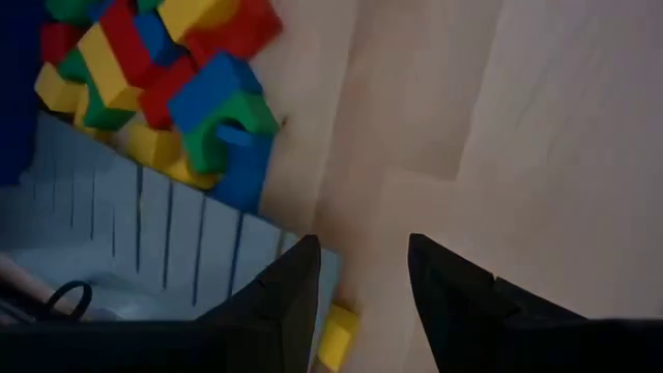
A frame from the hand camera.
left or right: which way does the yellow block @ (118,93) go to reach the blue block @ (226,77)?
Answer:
right
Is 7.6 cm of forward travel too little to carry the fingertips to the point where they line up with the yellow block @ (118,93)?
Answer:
yes
